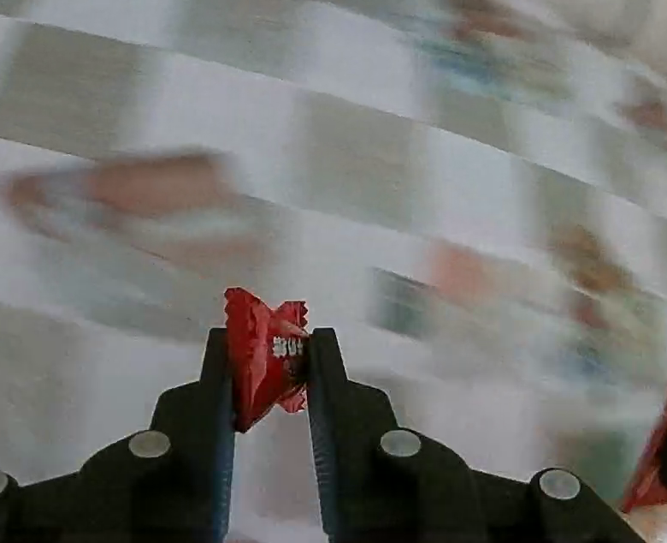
<question>Estimate depth: the spot at pixel [44, 226]. Use centimetres.</question>
<answer>16.0</answer>
<question>Which is closer: the spot at pixel [261, 278], the spot at pixel [15, 522]?</question>
<answer>spot at pixel [15, 522]</answer>
<question>Which one is more in the foreground, the spot at pixel [57, 331] or the spot at pixel [273, 164]?</question>
<answer>spot at pixel [57, 331]</answer>
<question>Is it the spot at pixel [328, 245] or the spot at pixel [287, 327] that's farther from the camera?</question>
<answer>spot at pixel [328, 245]</answer>
